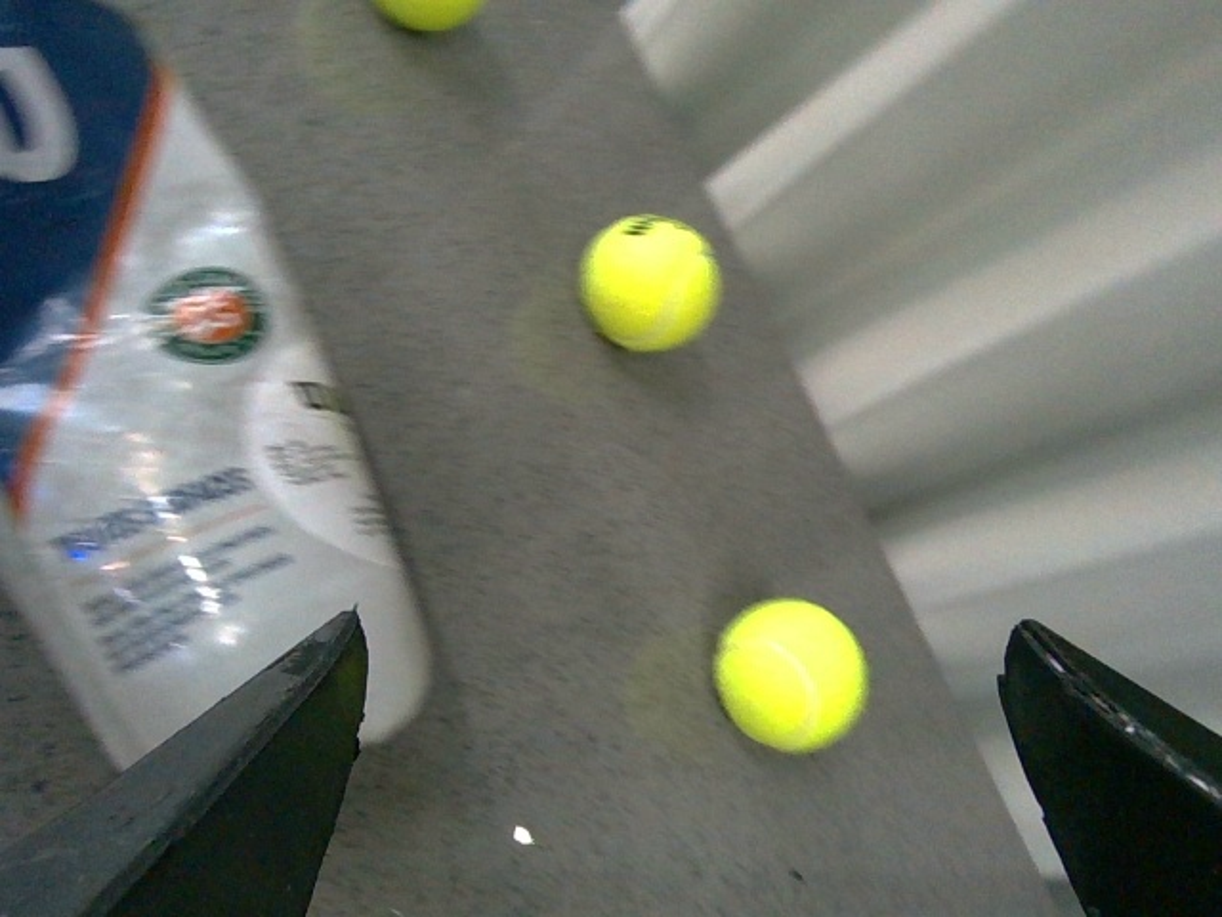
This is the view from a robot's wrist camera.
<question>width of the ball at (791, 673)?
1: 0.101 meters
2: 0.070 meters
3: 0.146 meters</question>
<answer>2</answer>
